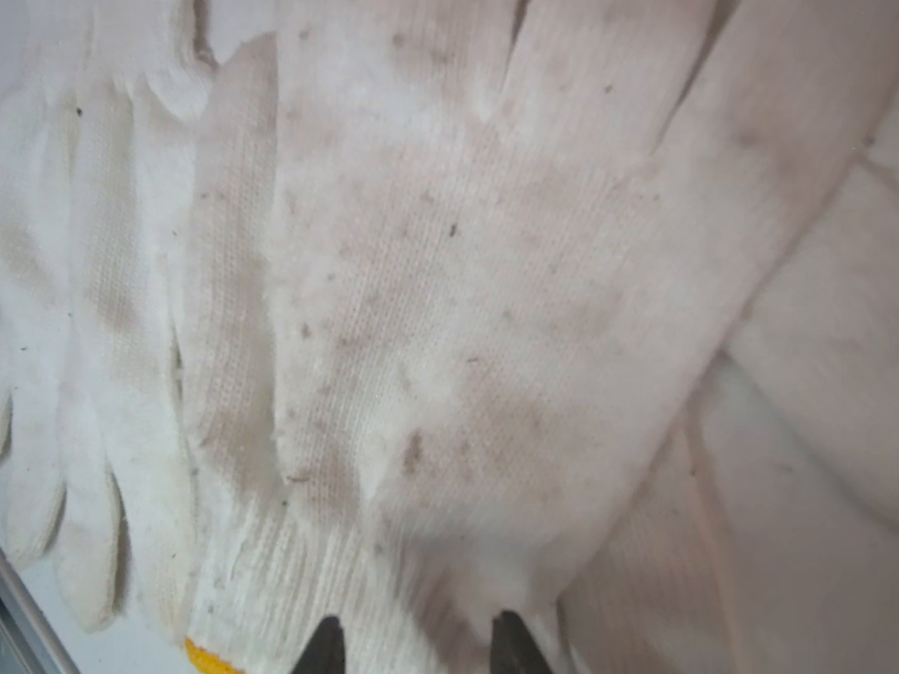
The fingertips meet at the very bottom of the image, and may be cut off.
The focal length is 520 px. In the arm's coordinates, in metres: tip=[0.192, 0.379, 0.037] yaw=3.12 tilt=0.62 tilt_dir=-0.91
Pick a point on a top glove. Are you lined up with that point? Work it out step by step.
Top glove: at (469, 248)
Going straight down, the gripper lands at: (454, 610)
Error right in the image ≈ 0.003 m
Error up in the image ≈ 0.070 m
Image right, in the arm's axes = (cos(yaw), sin(yaw)) = (cos(3.12), sin(3.12)) = (-1.000, 0.022)
Image up, in the arm's axes = (-sin(yaw), cos(yaw)) = (-0.022, -1.000)
Move = error right × image right + error up × image up = 0.003 × (-1.000, 0.022) + 0.070 × (-0.022, -1.000) = (-0.005, -0.070) m
Target = tip + move = (0.192, 0.379) + (-0.005, -0.070) = (0.187, 0.309) m
Distance to move = √((-0.005)² + (-0.070)²) = 0.070 m
Lined up (within 0.02 m)? 0.070 ≥ 0.02, so no
